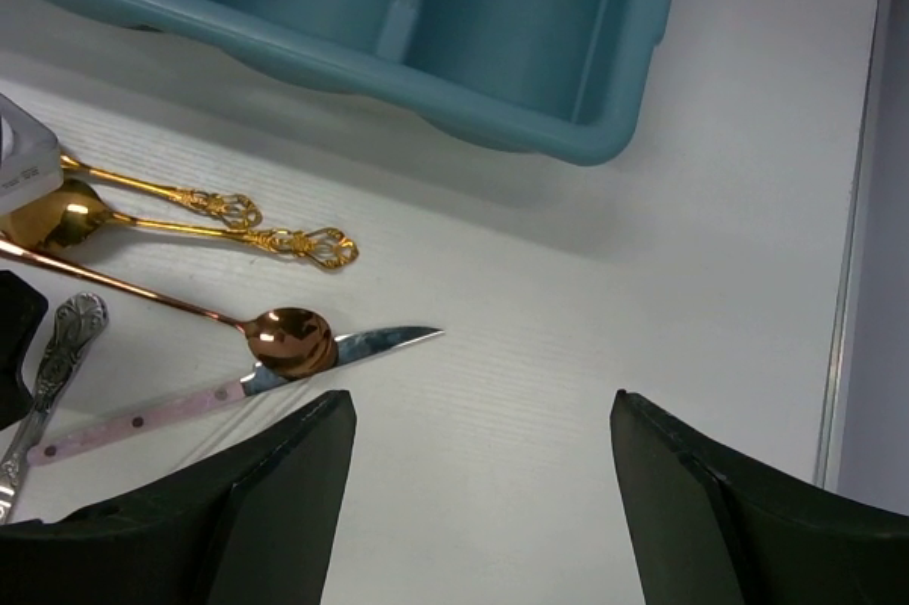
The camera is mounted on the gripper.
The distance from the fingertips to the copper spoon seen at (288, 336) is 22 cm.
